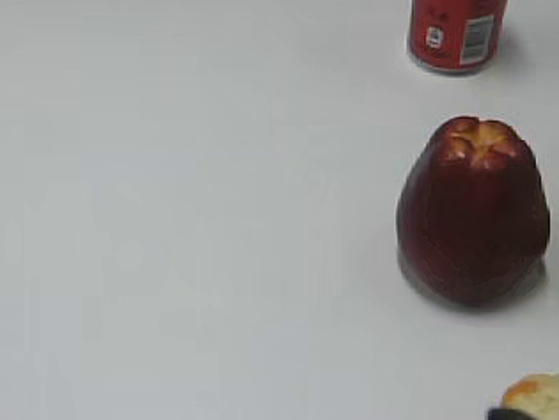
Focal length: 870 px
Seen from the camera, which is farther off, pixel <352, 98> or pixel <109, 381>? pixel <352, 98>
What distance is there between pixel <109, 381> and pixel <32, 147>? 18.1 cm
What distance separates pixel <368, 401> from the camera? 39.0 cm
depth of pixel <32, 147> 51.6 cm
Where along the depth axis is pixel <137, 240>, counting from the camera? 46.1 cm
